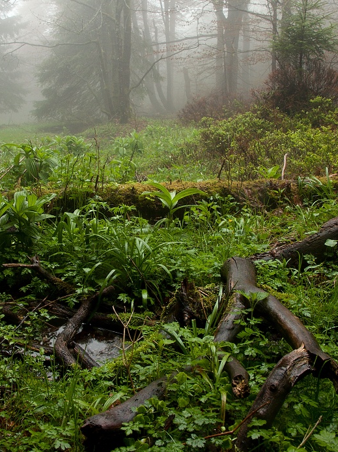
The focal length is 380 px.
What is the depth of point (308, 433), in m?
1.586
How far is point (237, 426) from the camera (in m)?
1.583
